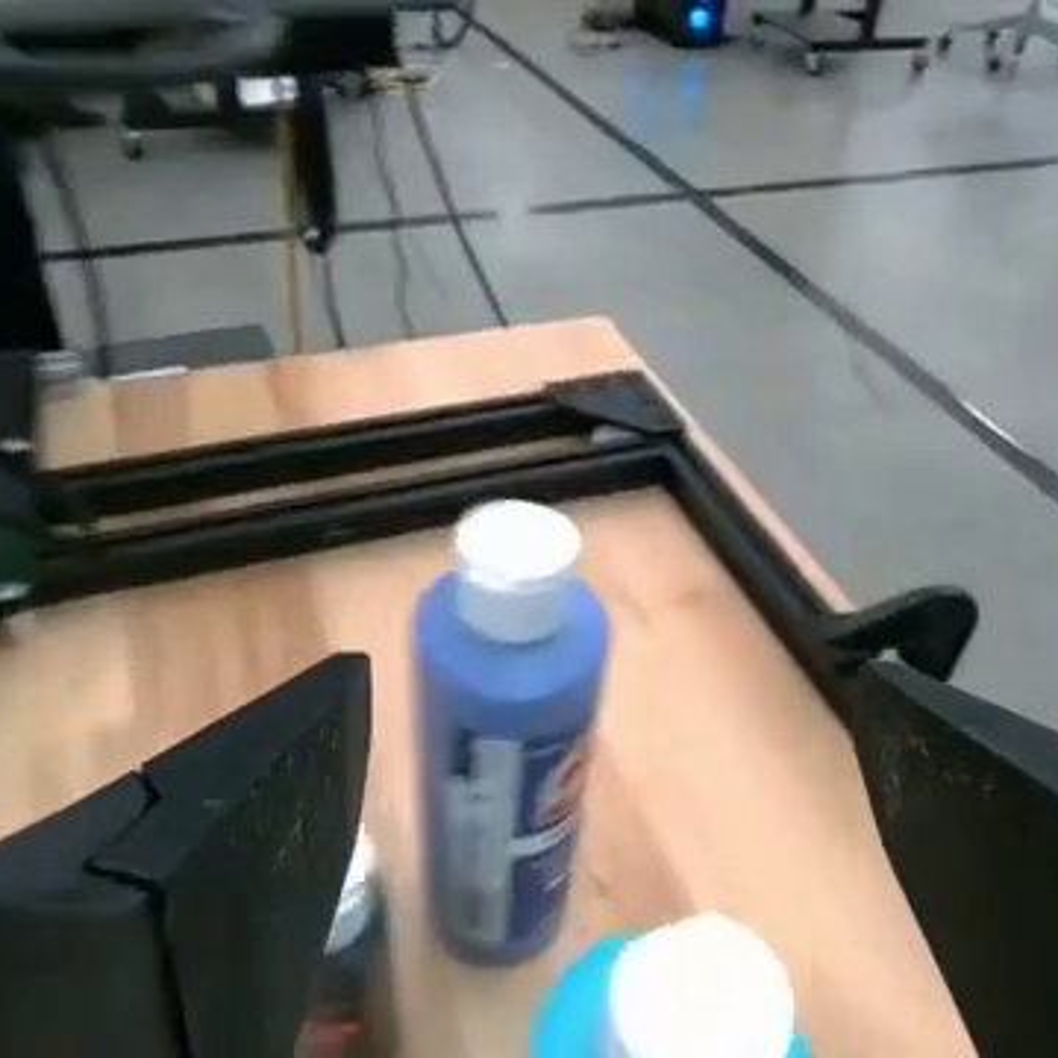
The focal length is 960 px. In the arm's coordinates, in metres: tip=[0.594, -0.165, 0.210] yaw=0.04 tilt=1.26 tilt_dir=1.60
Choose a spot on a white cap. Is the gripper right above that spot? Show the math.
White cap: pixel (700, 1003)
Spot straight below the gripper: (576, 998)
Gap right in the image ≈ 0.019 m
Gap up in the image ≈ -0.005 m
Image right, in the arm's axes = (cos(yaw), sin(yaw)) = (cos(0.04), sin(0.04)) = (0.999, 0.040)
Image up, in the arm's axes = (-sin(yaw), cos(yaw)) = (-0.040, 0.999)
Move = gap right × image right + gap up × image up = 0.019 × (0.999, 0.040) + (-0.005) × (-0.040, 0.999) = (0.019, -0.004) m
Target = tip + move = (0.594, -0.165) + (0.019, -0.004) = (0.613, -0.169) m
Distance to move = √(0.019² + (-0.004)²) = 0.019 m
Lined up (within 0.02 m)? 0.019 < 0.02, so yes
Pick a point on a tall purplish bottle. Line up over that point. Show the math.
Tall purplish bottle: pixel (512, 618)
Spot straight below the gripper: (576, 998)
Gap right in the image ≈ -0.012 m
Gap up in the image ≈ 0.086 m
Image right, in the arm's axes = (cos(yaw), sin(yaw)) = (cos(0.04), sin(0.04)) = (0.999, 0.040)
Image up, in the arm's axes = (-sin(yaw), cos(yaw)) = (-0.040, 0.999)
Move = gap right × image right + gap up × image up = -0.012 × (0.999, 0.040) + 0.086 × (-0.040, 0.999) = (-0.015, 0.085) m
Target = tip + move = (0.594, -0.165) + (-0.015, 0.085) = (0.579, -0.080) m
Distance to move = √((-0.015)² + 0.085²) = 0.086 m
Lined up before the move (within 0.02 m)? 0.086 ≥ 0.02, so no
